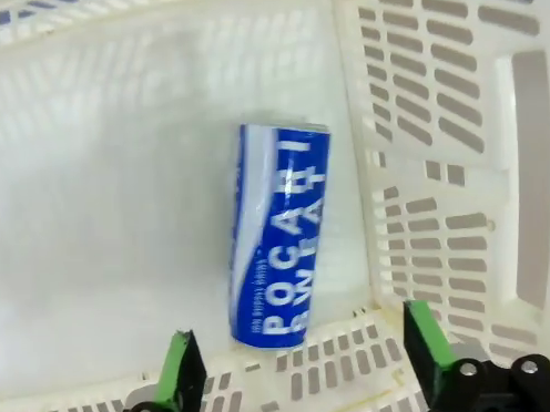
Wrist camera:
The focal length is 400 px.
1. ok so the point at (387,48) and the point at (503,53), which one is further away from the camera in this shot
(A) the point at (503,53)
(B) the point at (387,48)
(B)
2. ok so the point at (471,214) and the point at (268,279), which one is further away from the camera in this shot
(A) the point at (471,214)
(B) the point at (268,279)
(B)
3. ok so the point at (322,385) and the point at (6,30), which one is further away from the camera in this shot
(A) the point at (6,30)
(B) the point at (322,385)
(B)
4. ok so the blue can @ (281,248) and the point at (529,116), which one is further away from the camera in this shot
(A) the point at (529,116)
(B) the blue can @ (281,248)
(B)
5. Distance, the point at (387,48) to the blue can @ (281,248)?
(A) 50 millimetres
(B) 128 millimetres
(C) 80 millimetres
(B)
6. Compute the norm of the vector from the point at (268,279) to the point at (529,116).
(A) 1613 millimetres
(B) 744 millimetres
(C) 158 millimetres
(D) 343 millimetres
(C)
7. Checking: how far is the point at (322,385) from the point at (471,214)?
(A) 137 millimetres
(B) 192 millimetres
(A)
